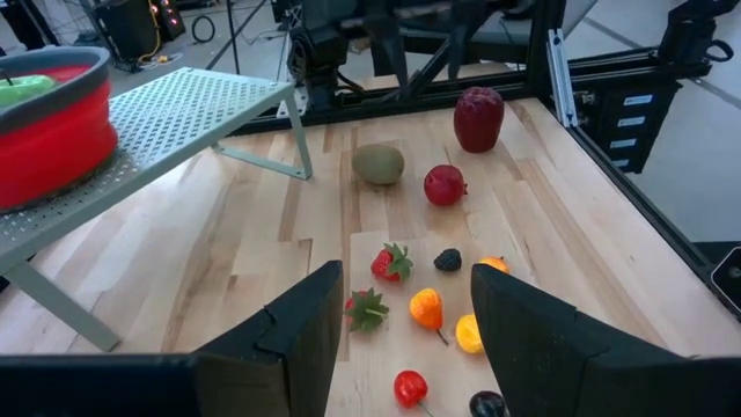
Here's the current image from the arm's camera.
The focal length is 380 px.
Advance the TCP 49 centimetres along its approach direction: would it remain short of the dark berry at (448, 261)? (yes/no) no
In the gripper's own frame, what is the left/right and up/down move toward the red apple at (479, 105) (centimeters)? 12.4 centimetres right, 1.9 centimetres up
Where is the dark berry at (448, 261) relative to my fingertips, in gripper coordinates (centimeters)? 6.2 centimetres right, 11.4 centimetres down, 23.0 centimetres forward
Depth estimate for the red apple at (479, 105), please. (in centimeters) 48.0 centimetres
